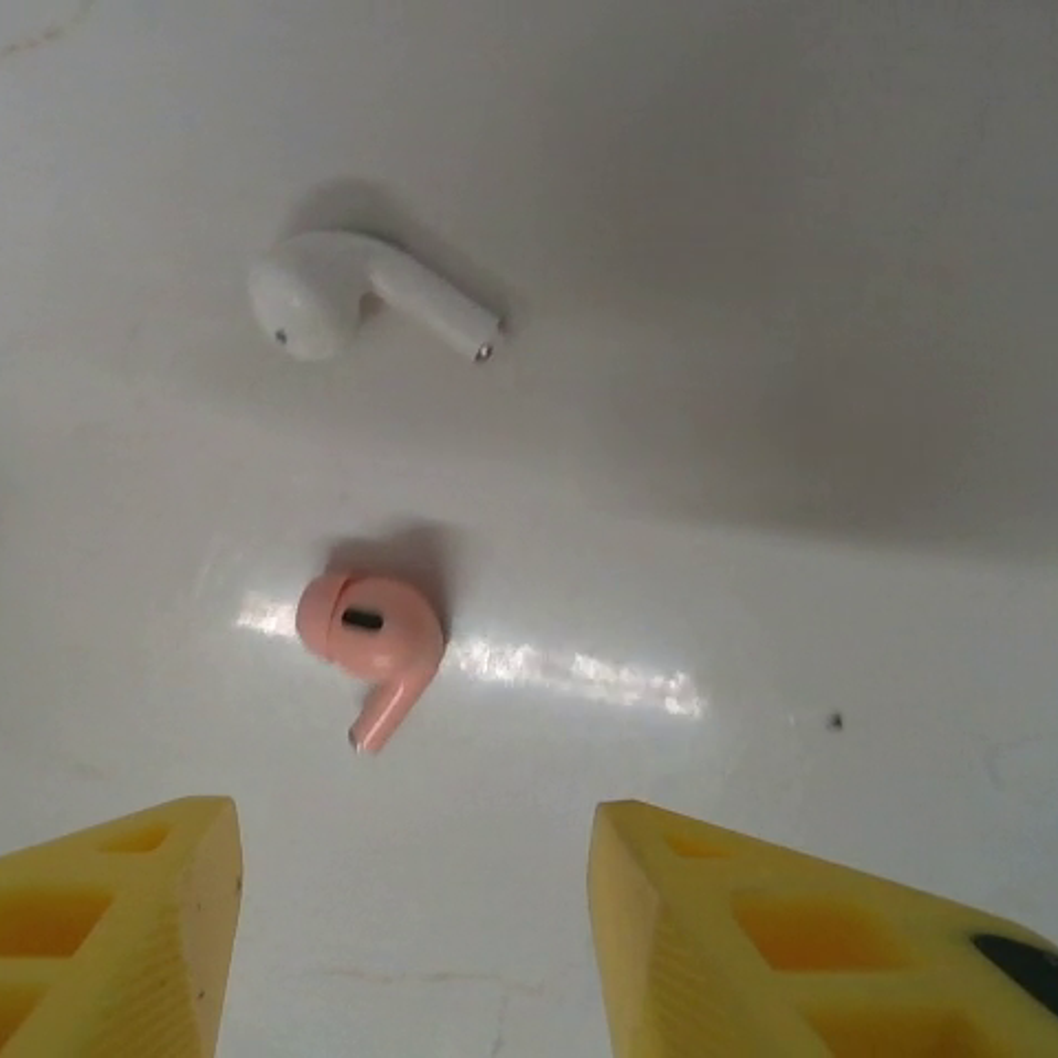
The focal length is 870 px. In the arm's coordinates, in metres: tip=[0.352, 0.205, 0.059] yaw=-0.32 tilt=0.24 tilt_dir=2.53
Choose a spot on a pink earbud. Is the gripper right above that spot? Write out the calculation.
Pink earbud: at (371, 627)
Spot straight below the gripper: (480, 643)
Error right in the image ≈ -0.013 m
Error up in the image ≈ 0.007 m
Image right, in the arm's axes = (cos(yaw), sin(yaw)) = (cos(-0.32), sin(-0.32)) = (0.949, -0.315)
Image up, in the arm's axes = (-sin(yaw), cos(yaw)) = (0.315, 0.949)
Move = error right × image right + error up × image up = -0.013 × (0.949, -0.315) + 0.007 × (0.315, 0.949) = (-0.010, 0.011) m
Target = tip + move = (0.352, 0.205) + (-0.010, 0.011) = (0.342, 0.216) m
Distance to move = √((-0.010)² + 0.011²) = 0.015 m
Lined up (within 0.02 m)? 0.015 < 0.02, so yes
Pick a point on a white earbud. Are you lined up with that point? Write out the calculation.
White earbud: at (311, 285)
Spot straight below the gripper: (480, 643)
Error right in the image ≈ -0.021 m
Error up in the image ≈ 0.053 m
Image right, in the arm's axes = (cos(yaw), sin(yaw)) = (cos(-0.32), sin(-0.32)) = (0.949, -0.315)
Image up, in the arm's axes = (-sin(yaw), cos(yaw)) = (0.315, 0.949)
Move = error right × image right + error up × image up = -0.021 × (0.949, -0.315) + 0.053 × (0.315, 0.949) = (-0.003, 0.057) m
Target = tip + move = (0.352, 0.205) + (-0.003, 0.057) = (0.349, 0.262) m
Distance to move = √((-0.003)² + 0.057²) = 0.057 m
Lined up (within 0.02 m)? 0.057 ≥ 0.02, so no
